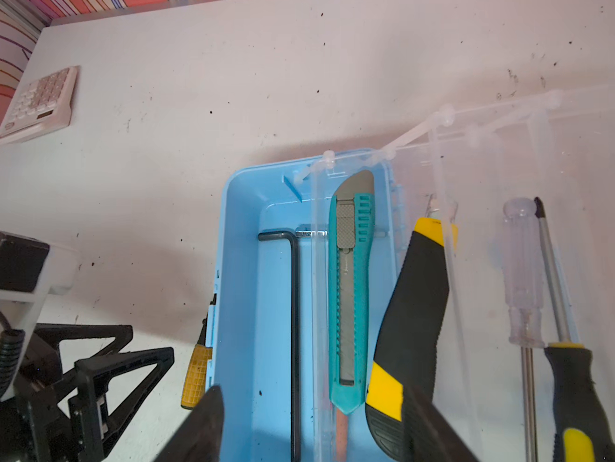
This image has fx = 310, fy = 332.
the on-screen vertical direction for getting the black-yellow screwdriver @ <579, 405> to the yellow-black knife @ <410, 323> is up
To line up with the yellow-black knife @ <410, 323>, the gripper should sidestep right.
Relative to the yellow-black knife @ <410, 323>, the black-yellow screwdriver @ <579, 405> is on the right in the image.
